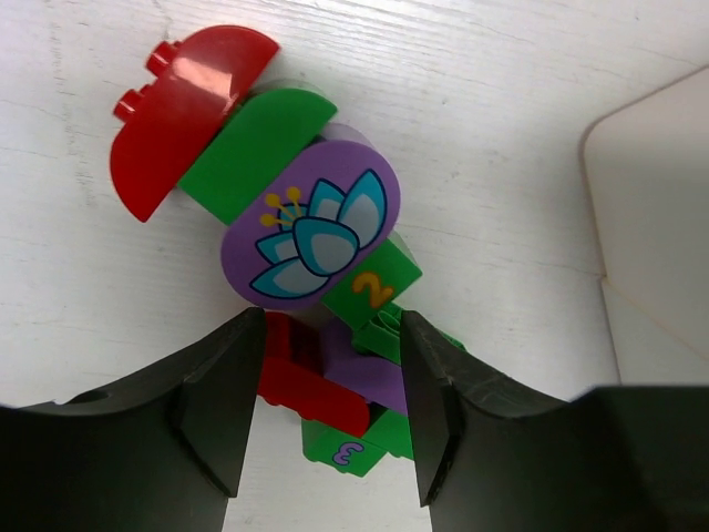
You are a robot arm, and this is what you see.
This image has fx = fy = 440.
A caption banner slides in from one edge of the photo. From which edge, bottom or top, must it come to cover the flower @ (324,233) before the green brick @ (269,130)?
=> Bottom.
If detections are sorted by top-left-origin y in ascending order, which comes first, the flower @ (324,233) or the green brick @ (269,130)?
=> The green brick.
